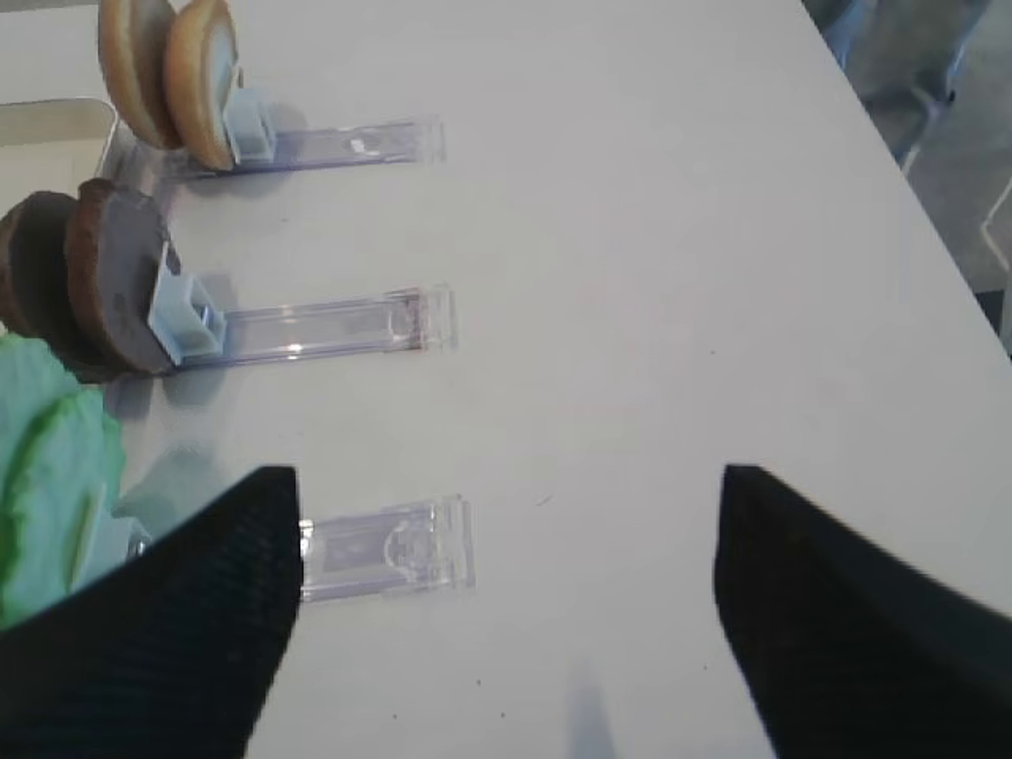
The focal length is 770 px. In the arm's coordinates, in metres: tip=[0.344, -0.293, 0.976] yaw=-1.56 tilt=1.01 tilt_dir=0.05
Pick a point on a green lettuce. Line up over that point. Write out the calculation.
Green lettuce: at (48, 459)
Where the gripper would land: (533, 751)
Error right in the picture ≈ -0.150 m
Error up in the picture ≈ 0.066 m
Picture right, in the arm's axes = (cos(yaw), sin(yaw)) = (cos(-1.56), sin(-1.56)) = (0.011, -1.000)
Picture up, in the arm's axes = (-sin(yaw), cos(yaw)) = (1.000, 0.011)
Move = error right * picture right + error up * picture up = -0.150 * (0.011, -1.000) + 0.066 * (1.000, 0.011) = (0.064, 0.151) m
Target = tip + move = (0.344, -0.293) + (0.064, 0.151) = (0.408, -0.142) m
Length of the move = sqrt(0.064^2 + 0.151^2) = 0.164 m
Lined up before moving (within 0.02 m)? 0.164 >= 0.02, so no
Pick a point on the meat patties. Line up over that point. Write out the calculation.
Meat patties: at (95, 285)
Where the gripper would land: (533, 751)
Error right in the picture ≈ -0.163 m
Error up in the picture ≈ 0.145 m
Picture right, in the arm's axes = (cos(yaw), sin(yaw)) = (cos(-1.56), sin(-1.56)) = (0.011, -1.000)
Picture up, in the arm's axes = (-sin(yaw), cos(yaw)) = (1.000, 0.011)
Move = error right * picture right + error up * picture up = -0.163 * (0.011, -1.000) + 0.145 * (1.000, 0.011) = (0.143, 0.165) m
Target = tip + move = (0.344, -0.293) + (0.143, 0.165) = (0.487, -0.128) m
Length of the move = sqrt(0.143^2 + 0.165^2) = 0.218 m
Lined up before moving (within 0.02 m)? 0.218 >= 0.02, so no
